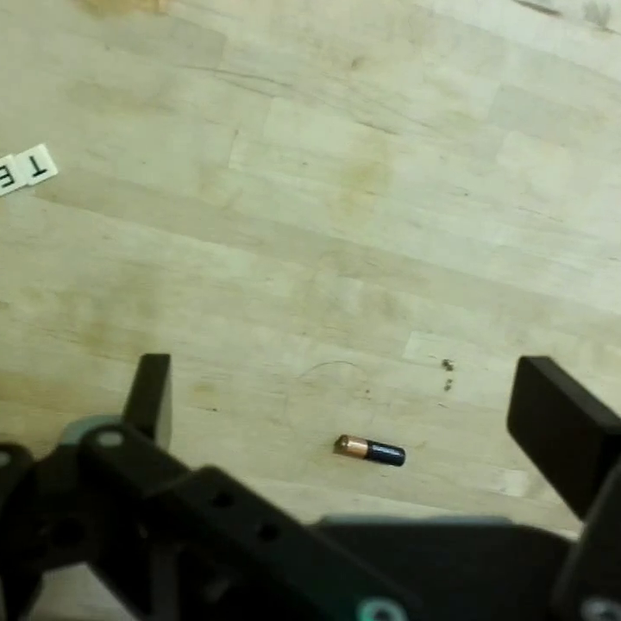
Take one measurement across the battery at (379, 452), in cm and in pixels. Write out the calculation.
Actual span ≈ 5.3 cm
Edges: (335, 442), (405, 459)
Span in pixels = √((405 - 335)² + (459 - 442)²) = 72 px
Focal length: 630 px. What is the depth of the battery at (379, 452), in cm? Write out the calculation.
Distance = focal length × actual span / span in pixels = 630 × 5.3 / 72 = 46.4 cm
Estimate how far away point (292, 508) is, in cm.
48.3
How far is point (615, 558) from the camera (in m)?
0.078
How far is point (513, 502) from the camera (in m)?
0.510
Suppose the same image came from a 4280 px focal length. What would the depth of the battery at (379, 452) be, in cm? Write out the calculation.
Distance = focal length × actual span / span in pixels = 4280 × 5.3 / 72 = 315.1 cm
